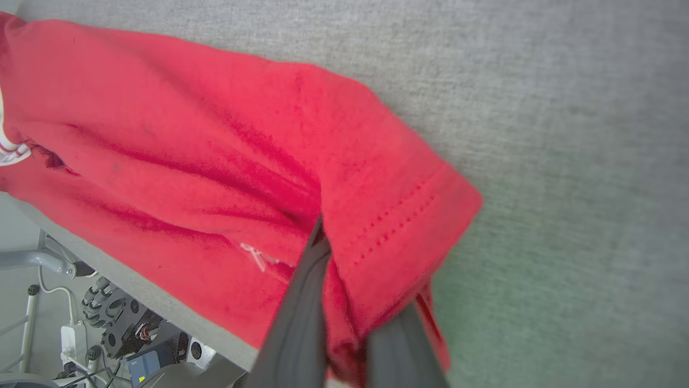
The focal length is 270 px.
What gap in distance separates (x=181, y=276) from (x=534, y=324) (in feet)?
0.562

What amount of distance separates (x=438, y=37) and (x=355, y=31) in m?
0.033

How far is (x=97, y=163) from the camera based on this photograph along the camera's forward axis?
6.06 inches

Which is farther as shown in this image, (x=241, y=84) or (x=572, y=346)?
(x=241, y=84)

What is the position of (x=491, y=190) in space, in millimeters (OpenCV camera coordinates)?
(53, 0, 93)

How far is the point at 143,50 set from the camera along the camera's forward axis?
0.480 ft

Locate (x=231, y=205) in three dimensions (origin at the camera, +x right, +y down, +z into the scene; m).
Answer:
(-0.051, 0.007, 0.122)

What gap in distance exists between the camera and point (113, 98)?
156 mm

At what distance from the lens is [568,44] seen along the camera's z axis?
3.28 inches

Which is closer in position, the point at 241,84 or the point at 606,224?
the point at 606,224

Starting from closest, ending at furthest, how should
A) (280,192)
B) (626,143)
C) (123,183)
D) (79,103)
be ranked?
(626,143) < (280,192) < (123,183) < (79,103)

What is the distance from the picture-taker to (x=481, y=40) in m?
0.092

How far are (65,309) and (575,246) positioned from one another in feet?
4.069

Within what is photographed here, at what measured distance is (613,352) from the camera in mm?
83

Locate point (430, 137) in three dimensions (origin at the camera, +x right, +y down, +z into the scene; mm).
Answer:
(33, -20, 99)

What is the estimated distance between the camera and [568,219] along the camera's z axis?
0.281ft

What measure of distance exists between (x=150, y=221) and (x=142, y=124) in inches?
2.25

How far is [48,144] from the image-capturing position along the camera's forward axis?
17.7cm

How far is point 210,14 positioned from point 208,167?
79 mm

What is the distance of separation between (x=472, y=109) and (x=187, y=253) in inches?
6.18

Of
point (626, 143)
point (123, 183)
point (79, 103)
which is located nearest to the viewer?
point (626, 143)

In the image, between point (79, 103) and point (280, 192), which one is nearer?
point (280, 192)

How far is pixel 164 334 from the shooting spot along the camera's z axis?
0.460m
